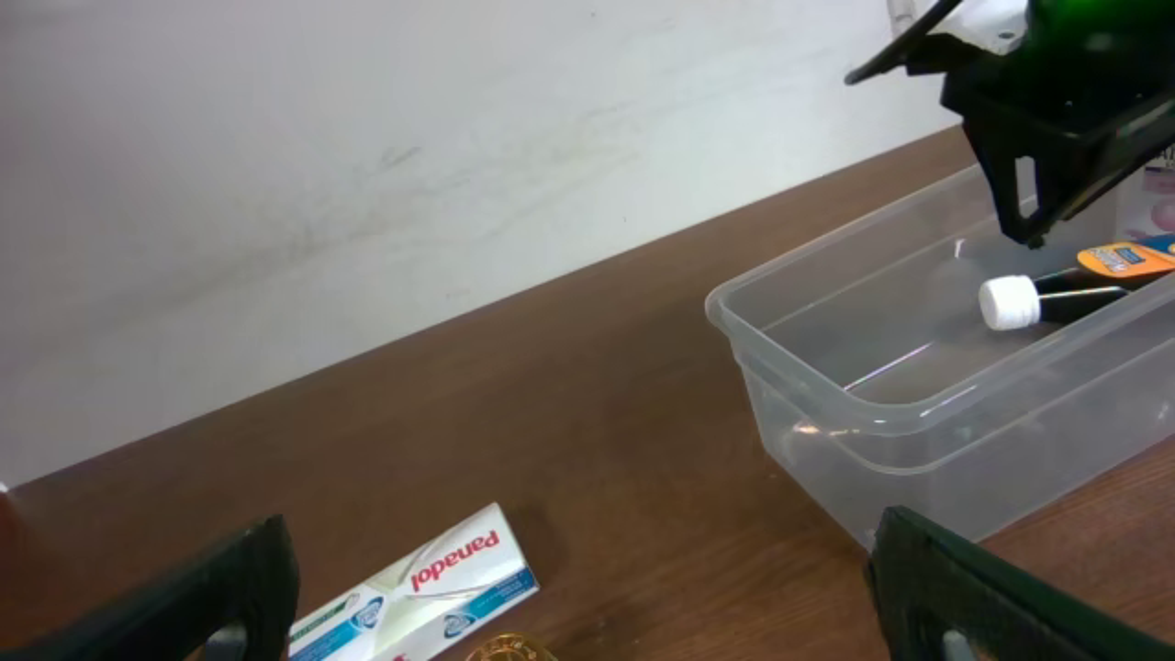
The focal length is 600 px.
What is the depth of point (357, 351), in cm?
62.5
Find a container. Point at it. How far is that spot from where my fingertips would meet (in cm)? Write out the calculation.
Where the fingertips would meet: at (583, 544), depth ≈ 9.5 cm
Container: at (931, 414), depth ≈ 19.1 cm
Ahead = object depth - fingertip depth = 19.1 - 9.5 = 9.6 cm
Right of the fingertips ≈ 11.2 cm
Down from the fingertips ≈ -0.8 cm
Straight-line distance = sqrt(ahead^2 + right^2 + down^2) = sqrt(9.6^2 + 11.2^2 + (-0.8)^2) = 14.8 cm
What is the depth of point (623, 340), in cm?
48.5
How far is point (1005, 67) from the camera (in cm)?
25.3
